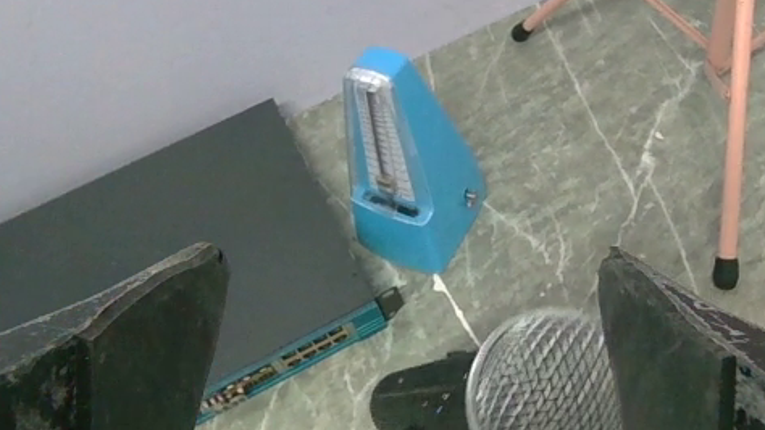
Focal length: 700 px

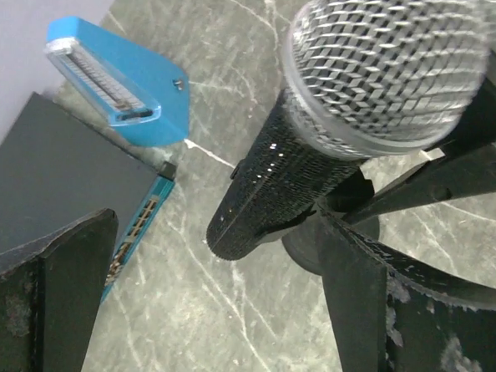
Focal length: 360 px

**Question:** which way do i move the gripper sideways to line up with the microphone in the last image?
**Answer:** Right.

